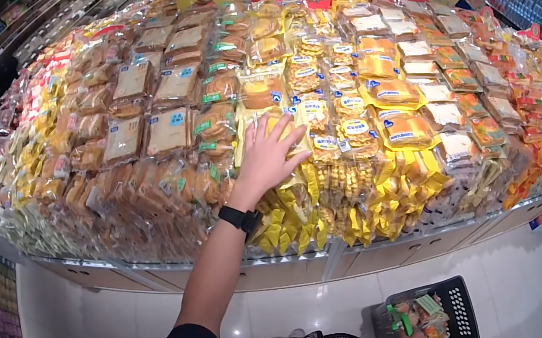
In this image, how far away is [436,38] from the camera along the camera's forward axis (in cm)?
68.4

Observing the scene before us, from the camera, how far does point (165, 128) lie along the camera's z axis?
1.999ft

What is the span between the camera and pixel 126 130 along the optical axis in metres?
0.62

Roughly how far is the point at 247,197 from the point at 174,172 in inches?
10.30

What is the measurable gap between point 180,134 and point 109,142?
0.21m

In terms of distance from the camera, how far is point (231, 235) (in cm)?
41.8

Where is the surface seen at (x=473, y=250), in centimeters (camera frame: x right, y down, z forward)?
(131.8, 56.5, 132.7)

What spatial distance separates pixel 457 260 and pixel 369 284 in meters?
0.62

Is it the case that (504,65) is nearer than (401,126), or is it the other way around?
(401,126)

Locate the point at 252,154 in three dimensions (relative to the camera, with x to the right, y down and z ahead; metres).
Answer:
(-0.034, -0.028, 0.493)

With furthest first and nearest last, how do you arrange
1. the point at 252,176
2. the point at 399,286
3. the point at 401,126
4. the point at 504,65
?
the point at 399,286, the point at 504,65, the point at 401,126, the point at 252,176

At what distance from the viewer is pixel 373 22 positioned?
2.229 ft

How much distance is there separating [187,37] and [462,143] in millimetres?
820

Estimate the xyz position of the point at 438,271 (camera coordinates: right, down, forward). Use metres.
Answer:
(1.020, 0.654, 1.329)

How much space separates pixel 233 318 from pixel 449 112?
4.790ft

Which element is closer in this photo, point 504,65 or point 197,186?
point 197,186

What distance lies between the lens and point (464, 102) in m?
0.60

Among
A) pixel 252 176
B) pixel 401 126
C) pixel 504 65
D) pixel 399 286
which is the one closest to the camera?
pixel 252 176

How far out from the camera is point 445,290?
1018 mm

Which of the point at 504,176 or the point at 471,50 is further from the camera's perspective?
the point at 471,50

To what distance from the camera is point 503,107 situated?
0.57 meters

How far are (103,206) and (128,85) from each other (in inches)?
13.27

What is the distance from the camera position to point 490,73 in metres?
0.58
